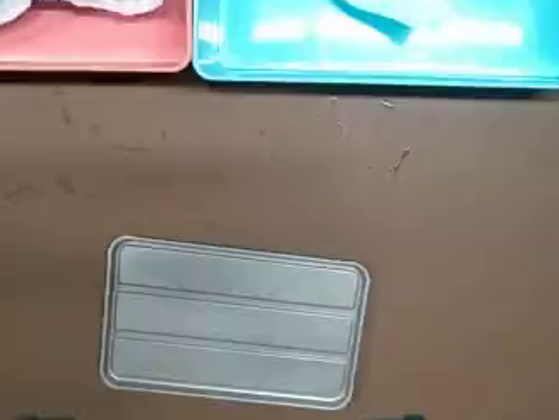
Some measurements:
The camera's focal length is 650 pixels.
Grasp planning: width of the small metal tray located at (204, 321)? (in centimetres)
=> About 14.6 centimetres
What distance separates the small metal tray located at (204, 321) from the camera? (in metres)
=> About 0.605 metres
